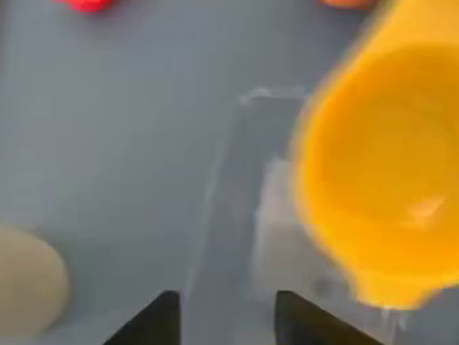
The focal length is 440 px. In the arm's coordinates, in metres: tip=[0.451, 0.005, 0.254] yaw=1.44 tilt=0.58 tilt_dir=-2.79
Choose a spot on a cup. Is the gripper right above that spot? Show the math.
Cup: pixel (427, 176)
Spot straight below the gripper: (295, 305)
Gap right in the picture ≈ 0.054 m
Gap up in the picture ≈ 0.037 m
Picture right, in the arm's axes = (cos(yaw), sin(yaw)) = (cos(1.44), sin(1.44)) = (0.130, 0.991)
Picture up, in the arm's axes = (-sin(yaw), cos(yaw)) = (-0.991, 0.130)
Move = gap right × picture right + gap up × picture up = 0.054 × (0.130, 0.991) + 0.037 × (-0.991, 0.130) = (-0.030, 0.058) m
Target = tip + move = (0.451, 0.005) + (-0.030, 0.058) = (0.421, 0.063) m
Distance to move = √((-0.030)² + 0.058²) = 0.065 m
Lined up (within 0.02 m)? 0.065 ≥ 0.02, so no
